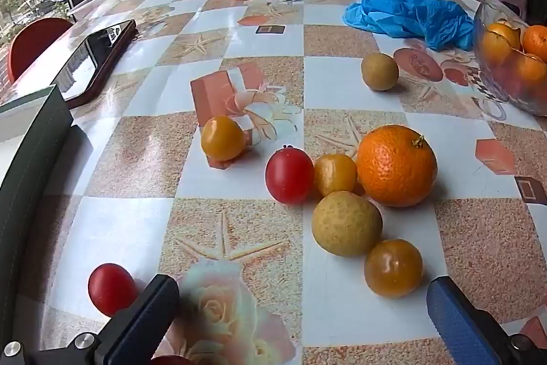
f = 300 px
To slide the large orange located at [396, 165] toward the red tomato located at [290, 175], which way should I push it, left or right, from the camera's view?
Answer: left
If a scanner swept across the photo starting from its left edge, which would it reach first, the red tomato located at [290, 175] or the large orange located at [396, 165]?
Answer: the red tomato
